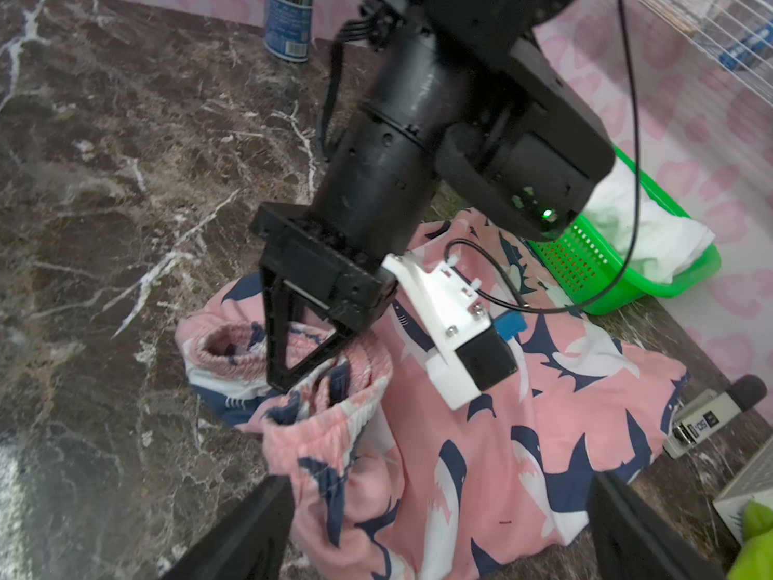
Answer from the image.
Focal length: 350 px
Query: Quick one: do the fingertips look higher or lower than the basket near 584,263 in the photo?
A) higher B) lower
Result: B
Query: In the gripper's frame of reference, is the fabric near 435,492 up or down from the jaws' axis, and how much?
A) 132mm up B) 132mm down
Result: B
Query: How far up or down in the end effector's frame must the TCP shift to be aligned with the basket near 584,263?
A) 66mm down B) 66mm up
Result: A
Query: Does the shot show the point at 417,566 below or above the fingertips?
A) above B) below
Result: B
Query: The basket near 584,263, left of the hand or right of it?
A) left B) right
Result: B
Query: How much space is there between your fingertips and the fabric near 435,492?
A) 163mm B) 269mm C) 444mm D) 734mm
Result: A
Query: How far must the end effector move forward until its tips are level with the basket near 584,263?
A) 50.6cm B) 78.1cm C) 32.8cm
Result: C
